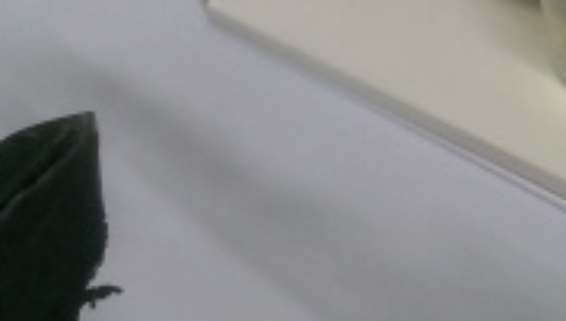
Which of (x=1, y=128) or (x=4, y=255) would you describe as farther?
(x=1, y=128)

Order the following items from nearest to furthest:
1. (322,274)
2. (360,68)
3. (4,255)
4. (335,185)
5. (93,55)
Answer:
1. (4,255)
2. (322,274)
3. (335,185)
4. (360,68)
5. (93,55)

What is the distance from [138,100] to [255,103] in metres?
0.057

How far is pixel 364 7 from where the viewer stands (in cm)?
30.8

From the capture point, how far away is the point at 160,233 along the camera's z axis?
260 mm

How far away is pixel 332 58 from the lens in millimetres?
289

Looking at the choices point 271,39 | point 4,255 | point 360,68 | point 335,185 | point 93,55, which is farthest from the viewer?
point 93,55

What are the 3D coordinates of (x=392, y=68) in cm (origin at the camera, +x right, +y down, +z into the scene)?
(4.5, -3.8, 27.7)

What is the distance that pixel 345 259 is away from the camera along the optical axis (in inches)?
9.29

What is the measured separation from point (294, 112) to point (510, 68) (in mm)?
89

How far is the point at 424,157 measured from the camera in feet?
0.853

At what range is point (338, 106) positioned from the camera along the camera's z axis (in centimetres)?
28.8

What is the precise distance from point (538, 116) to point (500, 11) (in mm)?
64

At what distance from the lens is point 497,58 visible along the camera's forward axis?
0.883ft

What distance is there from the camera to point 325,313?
0.224 metres

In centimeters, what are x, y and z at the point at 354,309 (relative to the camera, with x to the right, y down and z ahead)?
(2.3, 4.7, 22.2)

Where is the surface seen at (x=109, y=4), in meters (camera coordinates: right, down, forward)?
(-0.094, -0.086, 0.376)

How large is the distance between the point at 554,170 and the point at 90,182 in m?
0.182

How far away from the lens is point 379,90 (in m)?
0.272

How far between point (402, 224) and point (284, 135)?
0.218ft

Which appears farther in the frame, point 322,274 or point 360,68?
point 360,68

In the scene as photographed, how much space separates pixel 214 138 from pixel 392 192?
8.0cm

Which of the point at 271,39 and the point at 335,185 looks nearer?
the point at 335,185
